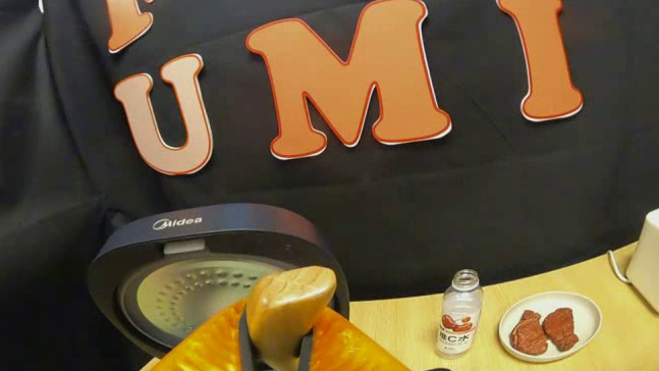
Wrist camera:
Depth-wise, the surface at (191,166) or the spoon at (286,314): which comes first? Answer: the spoon at (286,314)
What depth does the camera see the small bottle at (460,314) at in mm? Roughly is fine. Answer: 433 mm or so.
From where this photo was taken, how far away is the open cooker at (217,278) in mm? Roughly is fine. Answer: Its depth is about 253 mm.
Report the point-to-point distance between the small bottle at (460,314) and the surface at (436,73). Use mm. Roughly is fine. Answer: Around 480 mm.
